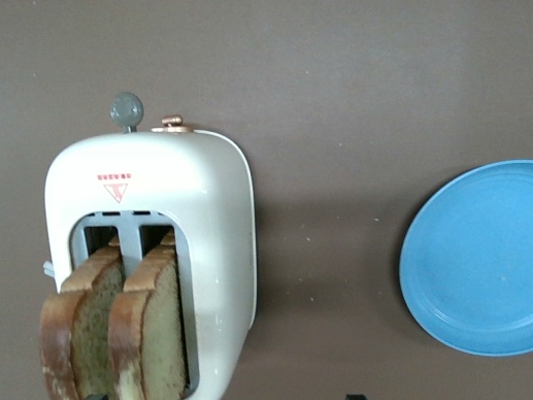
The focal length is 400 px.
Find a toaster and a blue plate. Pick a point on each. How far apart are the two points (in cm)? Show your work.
Toaster: pixel (130, 185), depth: about 26.5 cm
Blue plate: pixel (490, 263), depth: about 40.2 cm
Offset in the image plane: about 32.7 cm
Depth offset = 40.2 - 26.5 = 13.7 cm
Total distance = sqrt(offset in the image plane^2 + depth offset^2) = sqrt(32.7^2 + 13.7^2) = 35.5 cm
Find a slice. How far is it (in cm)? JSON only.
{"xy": [77, 373], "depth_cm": 23.2}
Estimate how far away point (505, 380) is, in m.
0.44
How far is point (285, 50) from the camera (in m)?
0.38
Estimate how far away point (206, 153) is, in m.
0.29
